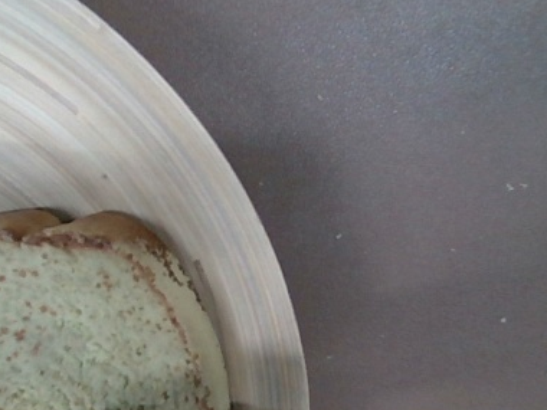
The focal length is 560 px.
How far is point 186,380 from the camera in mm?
147

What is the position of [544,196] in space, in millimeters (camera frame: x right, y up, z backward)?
(91, 3, -198)

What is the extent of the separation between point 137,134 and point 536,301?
14.9 cm

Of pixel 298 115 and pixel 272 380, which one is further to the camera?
pixel 298 115

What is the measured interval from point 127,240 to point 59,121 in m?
0.039

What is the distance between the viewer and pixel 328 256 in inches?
7.69

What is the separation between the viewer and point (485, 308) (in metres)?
0.202

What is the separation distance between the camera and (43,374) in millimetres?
150

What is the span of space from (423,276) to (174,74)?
0.359 ft

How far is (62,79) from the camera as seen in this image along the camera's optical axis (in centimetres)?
14.6

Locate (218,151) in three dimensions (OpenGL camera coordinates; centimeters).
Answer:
(-1.4, 1.4, -14.4)

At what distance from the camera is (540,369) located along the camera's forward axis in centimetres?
20.7

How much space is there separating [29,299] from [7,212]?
3.1 centimetres

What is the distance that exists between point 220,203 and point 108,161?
0.113 ft

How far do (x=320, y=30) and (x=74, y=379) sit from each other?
5.16 inches

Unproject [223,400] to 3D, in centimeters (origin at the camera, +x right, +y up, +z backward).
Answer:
(-1.4, -5.5, -15.4)

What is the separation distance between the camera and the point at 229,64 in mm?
184

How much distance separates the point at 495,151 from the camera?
194 mm

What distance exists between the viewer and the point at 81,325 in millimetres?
146
